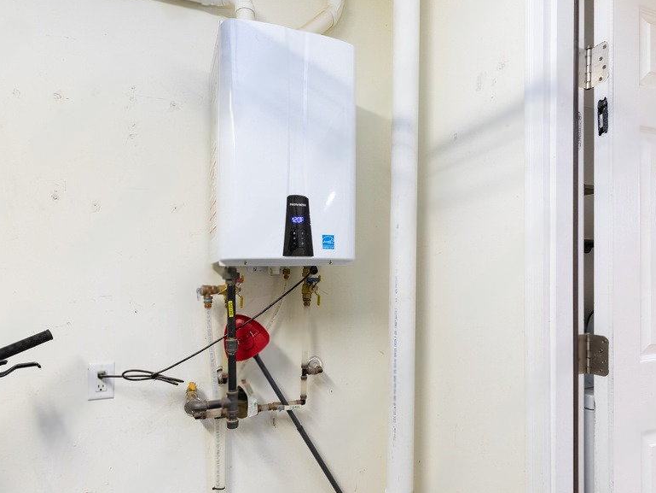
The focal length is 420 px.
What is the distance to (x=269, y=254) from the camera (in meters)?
1.04

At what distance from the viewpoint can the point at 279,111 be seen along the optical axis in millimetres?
1082

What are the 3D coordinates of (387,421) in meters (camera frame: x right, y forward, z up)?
(0.20, 1.41, -0.59)

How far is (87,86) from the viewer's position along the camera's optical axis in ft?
3.94

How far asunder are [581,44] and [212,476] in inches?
60.2

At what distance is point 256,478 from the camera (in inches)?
52.3

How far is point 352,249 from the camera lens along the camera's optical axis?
3.75ft

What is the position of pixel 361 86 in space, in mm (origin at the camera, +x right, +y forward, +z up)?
(117, 1520, 573)

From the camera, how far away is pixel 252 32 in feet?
3.50

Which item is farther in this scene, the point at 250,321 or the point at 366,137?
the point at 366,137

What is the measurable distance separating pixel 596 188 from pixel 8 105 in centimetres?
153

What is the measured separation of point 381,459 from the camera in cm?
150

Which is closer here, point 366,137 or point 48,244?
point 48,244

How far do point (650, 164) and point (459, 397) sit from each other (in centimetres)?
76

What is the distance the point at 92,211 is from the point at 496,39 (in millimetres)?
1201

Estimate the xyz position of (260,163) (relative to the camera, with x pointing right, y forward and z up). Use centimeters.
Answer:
(-17, 106, 21)

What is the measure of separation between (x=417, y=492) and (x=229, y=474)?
1.98ft

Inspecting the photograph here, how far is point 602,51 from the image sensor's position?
3.29 feet

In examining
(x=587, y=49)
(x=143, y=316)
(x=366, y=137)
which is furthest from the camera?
(x=366, y=137)

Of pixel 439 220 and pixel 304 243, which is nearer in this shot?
pixel 304 243

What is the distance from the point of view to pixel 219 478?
4.08 ft

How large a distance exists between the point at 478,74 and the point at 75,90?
1143mm

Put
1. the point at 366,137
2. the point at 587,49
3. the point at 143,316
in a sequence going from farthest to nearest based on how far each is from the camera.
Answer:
the point at 366,137, the point at 143,316, the point at 587,49
